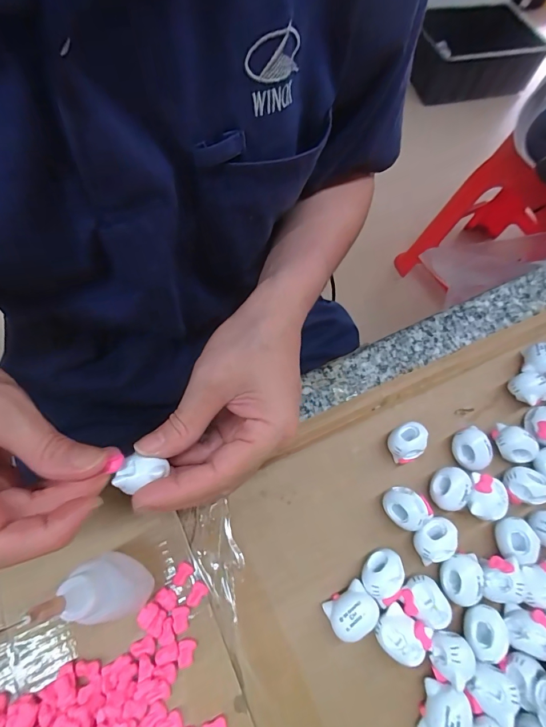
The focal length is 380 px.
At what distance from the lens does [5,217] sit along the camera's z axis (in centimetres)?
18.4

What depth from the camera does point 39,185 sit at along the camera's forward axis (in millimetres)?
174

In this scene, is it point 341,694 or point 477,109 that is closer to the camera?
point 341,694

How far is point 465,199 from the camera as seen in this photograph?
91.7cm

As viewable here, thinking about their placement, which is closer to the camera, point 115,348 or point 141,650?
point 141,650

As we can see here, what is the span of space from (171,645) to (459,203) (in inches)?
41.48

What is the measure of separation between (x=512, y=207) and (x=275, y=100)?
1.188m

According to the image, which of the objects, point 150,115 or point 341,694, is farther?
point 341,694

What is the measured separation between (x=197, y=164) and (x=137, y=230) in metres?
0.048

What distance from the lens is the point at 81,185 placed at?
0.582ft

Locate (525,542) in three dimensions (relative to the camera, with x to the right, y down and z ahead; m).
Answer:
(0.145, 0.103, 0.217)

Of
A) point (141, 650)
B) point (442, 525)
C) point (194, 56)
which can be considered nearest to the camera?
point (194, 56)

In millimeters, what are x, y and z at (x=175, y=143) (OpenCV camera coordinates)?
(-48, -109, 188)

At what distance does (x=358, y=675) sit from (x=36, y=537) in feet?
0.585

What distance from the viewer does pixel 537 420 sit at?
0.250 metres

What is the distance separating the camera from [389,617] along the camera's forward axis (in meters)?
0.200

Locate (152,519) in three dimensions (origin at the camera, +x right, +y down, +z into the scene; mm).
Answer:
(-71, 91, 222)

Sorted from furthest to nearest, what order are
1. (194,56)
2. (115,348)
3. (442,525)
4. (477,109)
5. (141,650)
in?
(477,109) > (115,348) > (442,525) > (141,650) > (194,56)

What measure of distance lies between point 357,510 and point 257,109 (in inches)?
9.18

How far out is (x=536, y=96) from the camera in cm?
73.1

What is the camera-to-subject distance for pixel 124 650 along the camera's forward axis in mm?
196

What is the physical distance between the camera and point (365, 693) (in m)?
0.199

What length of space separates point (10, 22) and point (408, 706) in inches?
13.41
